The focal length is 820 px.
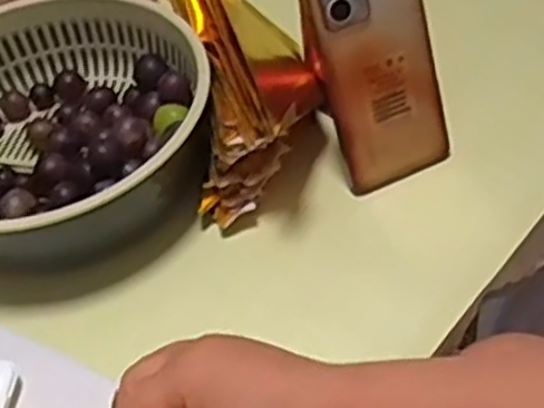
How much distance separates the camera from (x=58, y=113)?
0.622 metres

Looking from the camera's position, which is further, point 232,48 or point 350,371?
point 232,48

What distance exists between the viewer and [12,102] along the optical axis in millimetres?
636

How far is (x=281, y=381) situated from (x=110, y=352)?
166 mm

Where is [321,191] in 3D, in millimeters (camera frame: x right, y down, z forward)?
(34, -9, 552)

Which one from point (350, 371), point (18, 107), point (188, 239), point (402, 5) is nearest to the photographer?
point (350, 371)

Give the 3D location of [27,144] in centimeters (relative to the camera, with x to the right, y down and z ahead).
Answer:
(-18.4, -4.5, 61.7)

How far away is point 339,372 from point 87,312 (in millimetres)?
200

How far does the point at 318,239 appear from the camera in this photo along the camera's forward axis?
1.778 ft

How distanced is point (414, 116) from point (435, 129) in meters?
0.023

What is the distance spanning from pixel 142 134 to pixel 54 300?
0.411ft

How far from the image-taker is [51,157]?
1.889 feet

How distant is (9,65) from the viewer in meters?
0.634

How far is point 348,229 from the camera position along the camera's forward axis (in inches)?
21.48

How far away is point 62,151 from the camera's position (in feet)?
1.934

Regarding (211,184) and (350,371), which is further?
(211,184)

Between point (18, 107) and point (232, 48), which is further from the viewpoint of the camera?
point (18, 107)

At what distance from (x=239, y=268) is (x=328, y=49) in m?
0.155

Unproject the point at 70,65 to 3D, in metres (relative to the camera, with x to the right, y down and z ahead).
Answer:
(-0.160, -0.111, 0.650)

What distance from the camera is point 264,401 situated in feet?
1.298

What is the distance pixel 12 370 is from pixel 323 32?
10.72 inches

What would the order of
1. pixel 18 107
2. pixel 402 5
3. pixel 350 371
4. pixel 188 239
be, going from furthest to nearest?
pixel 18 107
pixel 188 239
pixel 402 5
pixel 350 371

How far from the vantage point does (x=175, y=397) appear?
15.86 inches
